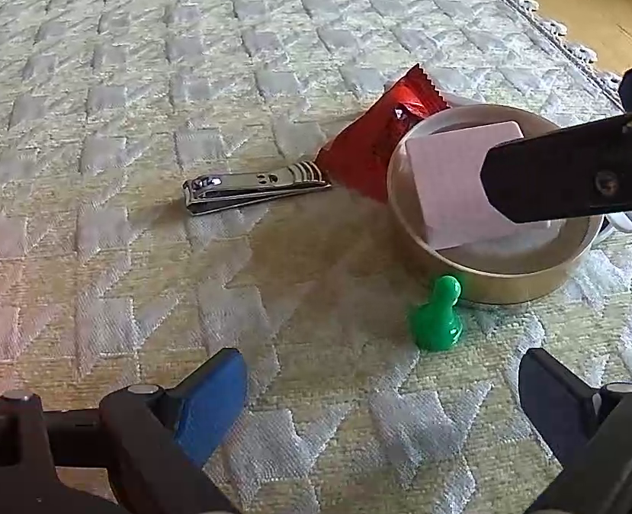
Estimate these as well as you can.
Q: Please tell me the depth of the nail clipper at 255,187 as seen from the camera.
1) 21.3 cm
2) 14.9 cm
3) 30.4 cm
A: 1) 21.3 cm
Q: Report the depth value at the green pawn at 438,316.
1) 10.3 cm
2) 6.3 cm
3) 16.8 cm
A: 3) 16.8 cm
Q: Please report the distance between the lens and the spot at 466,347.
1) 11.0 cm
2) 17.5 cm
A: 2) 17.5 cm
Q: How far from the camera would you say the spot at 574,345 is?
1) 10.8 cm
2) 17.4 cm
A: 2) 17.4 cm
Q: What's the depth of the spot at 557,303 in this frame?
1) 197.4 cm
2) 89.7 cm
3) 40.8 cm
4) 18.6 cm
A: 4) 18.6 cm
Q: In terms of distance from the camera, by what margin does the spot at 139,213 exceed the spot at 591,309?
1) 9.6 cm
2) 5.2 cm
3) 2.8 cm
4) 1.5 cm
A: 3) 2.8 cm
